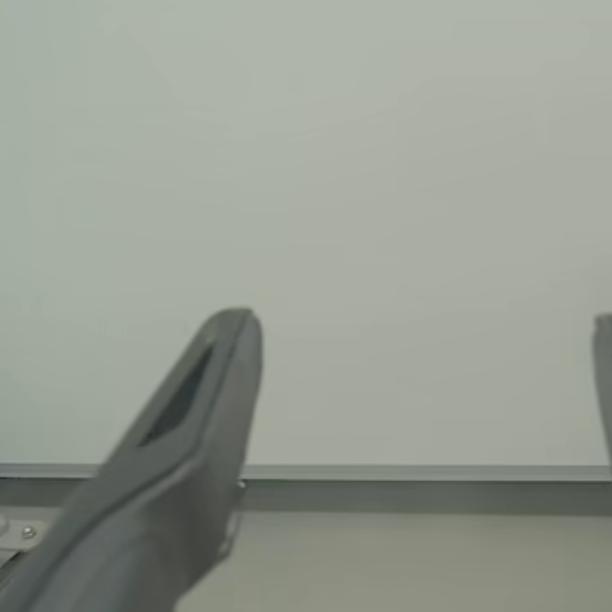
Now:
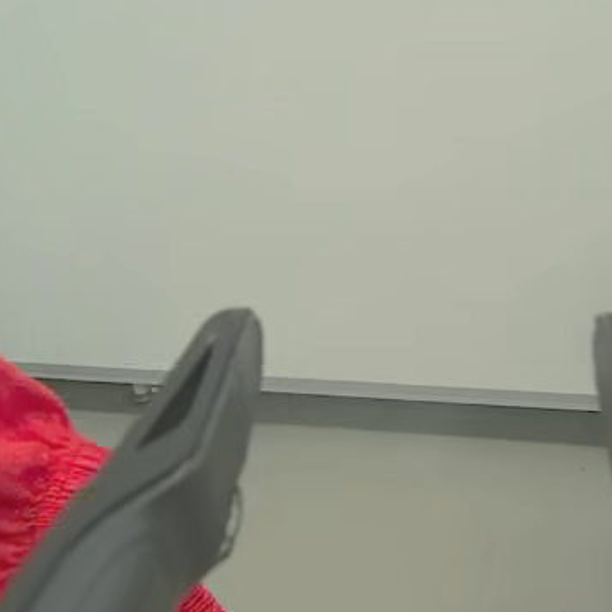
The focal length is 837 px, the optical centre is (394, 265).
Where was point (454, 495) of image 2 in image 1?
[480, 574]
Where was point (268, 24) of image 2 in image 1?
[274, 121]
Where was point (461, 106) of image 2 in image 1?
[463, 189]
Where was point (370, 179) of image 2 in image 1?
[380, 263]
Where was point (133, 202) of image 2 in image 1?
[150, 296]
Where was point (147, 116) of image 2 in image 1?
[161, 214]
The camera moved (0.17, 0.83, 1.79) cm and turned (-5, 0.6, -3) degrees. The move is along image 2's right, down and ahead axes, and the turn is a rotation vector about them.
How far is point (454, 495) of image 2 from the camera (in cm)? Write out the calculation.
Match in image 1: (480, 574)
Lens distortion: small
Without the rotation = (480, 574) rotated by (5, -0.6, 3) degrees = (455, 497)
Shift in y = 497 - 495 = 2 px, too small to triangulate
Depth by eye ~ 86.7 cm
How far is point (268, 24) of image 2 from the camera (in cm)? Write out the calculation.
Match in image 1: (274, 121)
Lens distortion: small
Without the rotation = (274, 121) rotated by (5, -0.6, 3) degrees = (272, 38)
Shift in y = 38 - 24 = 14 px
Pixels from centre = 38 - 265 = -227 px
Depth = (focal length * move down - pixels from centre * move ahead) / shift = (837 * 0.83 - (-227) * 1.79) / 14 = (694.71 - (-406.33)) / 14 = 1101.04 / 14 = 78.6 cm
